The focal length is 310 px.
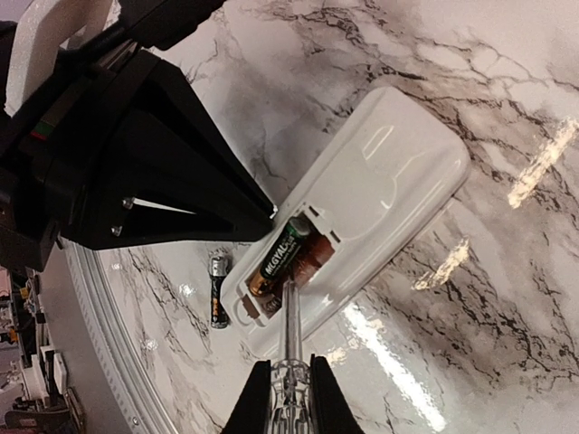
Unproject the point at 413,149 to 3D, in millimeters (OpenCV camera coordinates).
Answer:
(44, -22, 97)

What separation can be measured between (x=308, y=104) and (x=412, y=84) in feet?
0.171

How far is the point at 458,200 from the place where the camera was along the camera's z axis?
0.104m

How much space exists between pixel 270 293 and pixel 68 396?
2.215 ft

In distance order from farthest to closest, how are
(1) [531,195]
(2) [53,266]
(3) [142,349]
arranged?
1. (2) [53,266]
2. (3) [142,349]
3. (1) [531,195]

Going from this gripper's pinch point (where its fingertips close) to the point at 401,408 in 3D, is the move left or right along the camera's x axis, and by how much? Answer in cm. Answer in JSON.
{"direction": "right", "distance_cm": 5.0}

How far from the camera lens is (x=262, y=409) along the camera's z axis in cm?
6.5

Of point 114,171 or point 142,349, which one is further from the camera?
point 142,349

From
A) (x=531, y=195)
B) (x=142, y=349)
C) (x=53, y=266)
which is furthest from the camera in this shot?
(x=53, y=266)

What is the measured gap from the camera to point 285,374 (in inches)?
3.37

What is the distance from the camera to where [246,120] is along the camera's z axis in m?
0.171

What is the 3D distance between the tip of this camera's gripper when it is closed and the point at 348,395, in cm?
5.7

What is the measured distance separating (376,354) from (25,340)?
3357mm

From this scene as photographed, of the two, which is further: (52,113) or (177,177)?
(177,177)

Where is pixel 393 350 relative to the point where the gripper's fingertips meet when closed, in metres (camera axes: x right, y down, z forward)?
(0.044, 0.006, 0.024)

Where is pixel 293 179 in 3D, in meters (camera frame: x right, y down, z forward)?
(0.005, -0.017, 0.151)

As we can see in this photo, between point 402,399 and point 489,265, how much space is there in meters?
0.069

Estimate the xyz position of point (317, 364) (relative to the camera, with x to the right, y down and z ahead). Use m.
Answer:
(0.010, 0.044, 0.084)

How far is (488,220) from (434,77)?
61mm

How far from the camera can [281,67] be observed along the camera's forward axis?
157mm

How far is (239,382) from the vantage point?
6.81 inches

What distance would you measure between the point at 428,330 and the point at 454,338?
0.011 meters

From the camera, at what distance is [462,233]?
0.338ft

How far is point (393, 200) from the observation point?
0.101m

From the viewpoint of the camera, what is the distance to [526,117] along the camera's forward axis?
0.284ft

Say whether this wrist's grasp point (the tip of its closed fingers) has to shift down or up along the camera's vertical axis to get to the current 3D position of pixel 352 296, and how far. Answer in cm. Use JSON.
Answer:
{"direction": "up", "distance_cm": 1.9}
